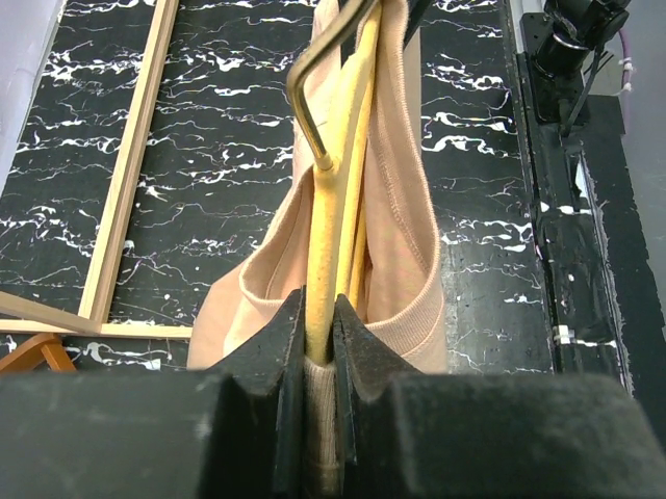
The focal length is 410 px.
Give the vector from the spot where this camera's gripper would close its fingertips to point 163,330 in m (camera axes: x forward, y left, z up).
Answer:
(0.305, 0.179, -0.068)

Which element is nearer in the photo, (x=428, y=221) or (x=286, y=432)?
(x=286, y=432)

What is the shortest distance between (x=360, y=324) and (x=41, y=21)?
31.69 inches

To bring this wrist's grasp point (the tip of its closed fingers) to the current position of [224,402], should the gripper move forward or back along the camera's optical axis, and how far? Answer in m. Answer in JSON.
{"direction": "back", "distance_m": 0.110}

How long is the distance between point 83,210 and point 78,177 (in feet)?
0.18

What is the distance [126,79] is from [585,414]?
0.72m

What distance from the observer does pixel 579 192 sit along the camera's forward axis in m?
0.52

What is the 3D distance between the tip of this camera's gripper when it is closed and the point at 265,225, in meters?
0.38

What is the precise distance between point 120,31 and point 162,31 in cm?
9.4

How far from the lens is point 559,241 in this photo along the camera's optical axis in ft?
1.64

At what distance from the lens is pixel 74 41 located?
0.64 meters

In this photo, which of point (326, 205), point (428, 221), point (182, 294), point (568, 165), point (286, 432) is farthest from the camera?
point (568, 165)

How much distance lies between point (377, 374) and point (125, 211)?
1.699ft

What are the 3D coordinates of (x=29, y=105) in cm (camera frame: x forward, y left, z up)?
(60.0, 44.0, 21.9)

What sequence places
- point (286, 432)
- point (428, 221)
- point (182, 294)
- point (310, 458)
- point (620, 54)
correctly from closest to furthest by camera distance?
point (286, 432), point (310, 458), point (428, 221), point (182, 294), point (620, 54)

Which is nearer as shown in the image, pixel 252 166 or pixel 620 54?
pixel 252 166

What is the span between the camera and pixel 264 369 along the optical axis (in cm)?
7.9

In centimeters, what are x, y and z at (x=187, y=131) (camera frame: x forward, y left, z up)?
(57.3, 19.4, 17.0)

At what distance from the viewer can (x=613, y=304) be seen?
46.8cm

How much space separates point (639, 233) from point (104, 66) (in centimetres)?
78.3

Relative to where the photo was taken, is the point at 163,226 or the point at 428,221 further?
the point at 163,226

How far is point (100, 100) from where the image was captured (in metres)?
0.60

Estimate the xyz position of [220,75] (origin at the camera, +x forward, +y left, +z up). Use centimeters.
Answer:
(60.5, 15.7, 26.4)

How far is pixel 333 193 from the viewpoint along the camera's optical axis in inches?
4.95

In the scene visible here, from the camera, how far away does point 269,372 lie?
78 millimetres

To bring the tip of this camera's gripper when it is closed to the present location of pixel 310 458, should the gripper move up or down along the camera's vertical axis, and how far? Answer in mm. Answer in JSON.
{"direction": "down", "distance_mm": 34}

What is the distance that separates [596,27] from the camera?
1.560 feet
